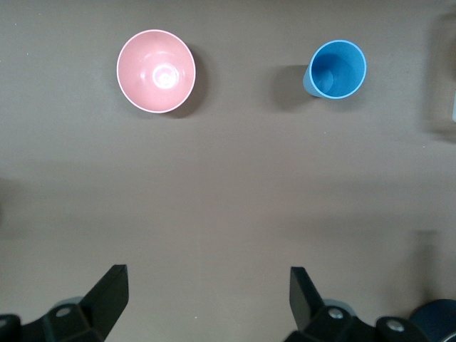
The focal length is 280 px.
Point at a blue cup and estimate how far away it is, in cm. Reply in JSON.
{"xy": [335, 75], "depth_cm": 48.8}
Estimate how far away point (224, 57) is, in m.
0.50
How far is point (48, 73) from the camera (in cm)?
52.2
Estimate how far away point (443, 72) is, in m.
0.49
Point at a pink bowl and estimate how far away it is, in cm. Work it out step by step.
Pixel: (155, 63)
Edge pixels: (156, 30), (156, 112)
Span in the image = 112 - 30 = 82 px
Actual span: about 13.6 cm
Depth = focal length * actual span / span in the image = 280 * 13.6 / 82 = 46.4 cm
